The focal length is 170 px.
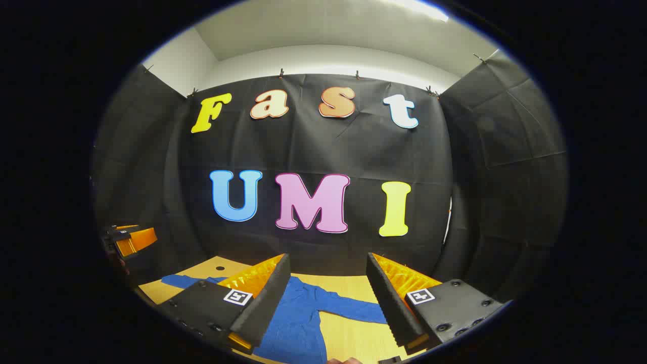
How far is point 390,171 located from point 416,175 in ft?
0.491

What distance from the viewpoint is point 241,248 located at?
79.5cm

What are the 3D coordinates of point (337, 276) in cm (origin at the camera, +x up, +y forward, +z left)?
(-56.8, 77.0, -7.0)

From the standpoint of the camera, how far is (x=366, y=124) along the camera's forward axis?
2.574ft

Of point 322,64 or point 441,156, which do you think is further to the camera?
point 322,64

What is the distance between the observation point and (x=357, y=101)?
803mm

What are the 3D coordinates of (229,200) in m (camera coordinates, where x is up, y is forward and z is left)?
(-0.090, 0.771, 0.521)

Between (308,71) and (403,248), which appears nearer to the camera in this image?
(403,248)

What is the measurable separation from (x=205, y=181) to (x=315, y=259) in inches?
31.72

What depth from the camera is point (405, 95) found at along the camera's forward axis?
30.97 inches

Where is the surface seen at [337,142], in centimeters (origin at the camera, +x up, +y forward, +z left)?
(24.9, 78.6, -6.6)

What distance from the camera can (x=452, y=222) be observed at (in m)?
0.688

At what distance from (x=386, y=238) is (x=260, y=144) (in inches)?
34.07

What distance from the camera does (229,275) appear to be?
0.641 metres

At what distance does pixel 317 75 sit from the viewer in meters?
0.835

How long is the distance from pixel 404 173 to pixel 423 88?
80.5 cm

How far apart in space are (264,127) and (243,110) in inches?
8.89

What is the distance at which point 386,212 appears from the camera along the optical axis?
74.6cm

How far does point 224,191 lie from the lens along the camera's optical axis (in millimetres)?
770

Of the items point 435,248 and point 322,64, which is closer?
point 435,248

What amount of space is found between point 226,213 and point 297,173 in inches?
18.92
